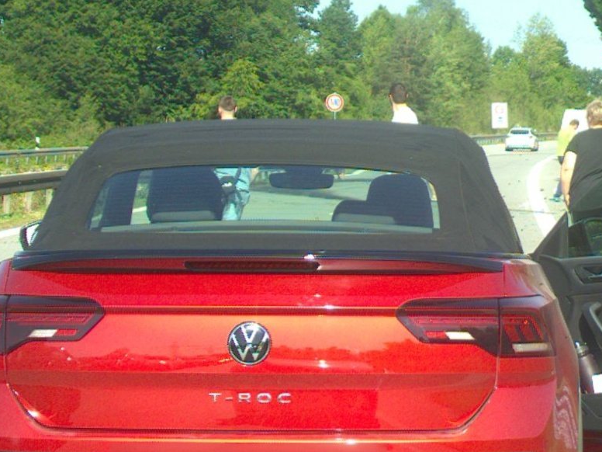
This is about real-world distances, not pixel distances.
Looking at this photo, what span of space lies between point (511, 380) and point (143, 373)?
0.95m

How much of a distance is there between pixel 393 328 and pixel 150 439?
69 cm

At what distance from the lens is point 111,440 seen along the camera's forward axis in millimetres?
6902

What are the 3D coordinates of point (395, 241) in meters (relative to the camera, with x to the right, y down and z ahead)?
(0.26, 0.04, 7.20)

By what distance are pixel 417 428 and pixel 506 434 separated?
23 centimetres

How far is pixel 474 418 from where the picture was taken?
6851 mm

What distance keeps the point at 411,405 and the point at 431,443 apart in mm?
118

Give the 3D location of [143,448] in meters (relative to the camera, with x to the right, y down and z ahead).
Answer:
(-0.40, 0.57, 6.87)

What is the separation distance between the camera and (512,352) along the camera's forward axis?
270 inches

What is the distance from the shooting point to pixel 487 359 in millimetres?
6843

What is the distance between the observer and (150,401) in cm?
689

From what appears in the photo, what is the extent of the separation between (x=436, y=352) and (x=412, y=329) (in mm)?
107

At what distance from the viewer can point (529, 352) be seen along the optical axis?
700 centimetres

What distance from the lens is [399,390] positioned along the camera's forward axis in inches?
269

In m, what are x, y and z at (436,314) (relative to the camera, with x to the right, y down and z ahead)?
(0.35, 0.22, 6.84)

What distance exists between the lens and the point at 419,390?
6.83 meters

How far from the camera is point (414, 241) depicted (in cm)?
719

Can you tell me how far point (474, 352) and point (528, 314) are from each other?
0.73 ft
